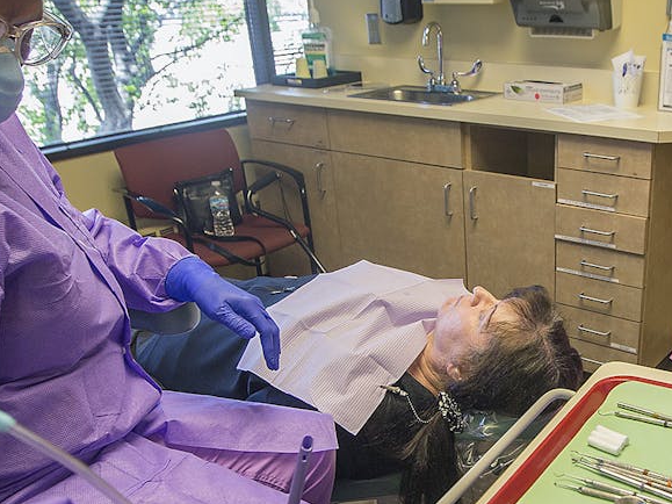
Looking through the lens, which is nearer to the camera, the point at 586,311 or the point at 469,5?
the point at 586,311

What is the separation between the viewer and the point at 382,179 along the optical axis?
3.26m

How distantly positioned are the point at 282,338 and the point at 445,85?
2054 mm

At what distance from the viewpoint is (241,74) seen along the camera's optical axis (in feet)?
13.3

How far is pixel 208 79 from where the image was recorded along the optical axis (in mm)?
3904

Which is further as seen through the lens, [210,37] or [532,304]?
[210,37]

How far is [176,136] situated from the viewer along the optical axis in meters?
3.59

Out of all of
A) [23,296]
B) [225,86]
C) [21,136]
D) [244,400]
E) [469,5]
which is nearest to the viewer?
[23,296]

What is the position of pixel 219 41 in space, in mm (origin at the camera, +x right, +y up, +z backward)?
(-513, 1017, -3921)

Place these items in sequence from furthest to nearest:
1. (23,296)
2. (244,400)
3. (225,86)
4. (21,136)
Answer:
(225,86), (244,400), (21,136), (23,296)

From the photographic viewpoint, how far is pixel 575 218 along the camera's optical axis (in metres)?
2.61

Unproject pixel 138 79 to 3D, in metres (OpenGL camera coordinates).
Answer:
(-0.82, 0.75, -3.65)

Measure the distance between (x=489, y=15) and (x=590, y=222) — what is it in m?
1.23

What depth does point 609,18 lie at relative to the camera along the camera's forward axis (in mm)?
2835

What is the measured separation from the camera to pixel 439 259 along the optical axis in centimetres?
315

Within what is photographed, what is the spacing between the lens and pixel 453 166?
2.97 meters

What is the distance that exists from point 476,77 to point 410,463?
7.73 feet

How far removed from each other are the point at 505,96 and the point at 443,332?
181 centimetres

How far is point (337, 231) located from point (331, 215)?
0.08m

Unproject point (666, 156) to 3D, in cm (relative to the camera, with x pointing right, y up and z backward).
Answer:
(116, 35, -240)

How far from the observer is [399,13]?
3.43 metres

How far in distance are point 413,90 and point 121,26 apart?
1.28m

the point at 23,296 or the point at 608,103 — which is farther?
the point at 608,103
